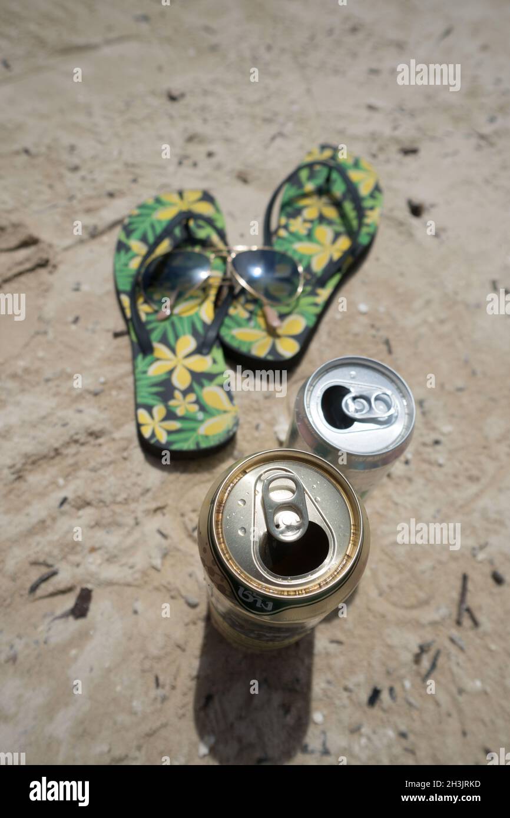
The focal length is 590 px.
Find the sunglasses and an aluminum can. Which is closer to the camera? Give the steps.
Sunglasses: at (239, 270), depth ≈ 48.4 cm
Aluminum can: at (280, 545), depth ≈ 27.2 cm
Comparison: 27.2 < 48.4
Closer to the camera: aluminum can
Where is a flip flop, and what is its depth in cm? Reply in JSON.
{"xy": [178, 338], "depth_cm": 45.3}
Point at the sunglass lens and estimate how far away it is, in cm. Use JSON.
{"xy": [268, 274], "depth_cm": 48.4}
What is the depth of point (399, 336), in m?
0.482
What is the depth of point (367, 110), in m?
0.624
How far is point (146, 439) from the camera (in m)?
0.408
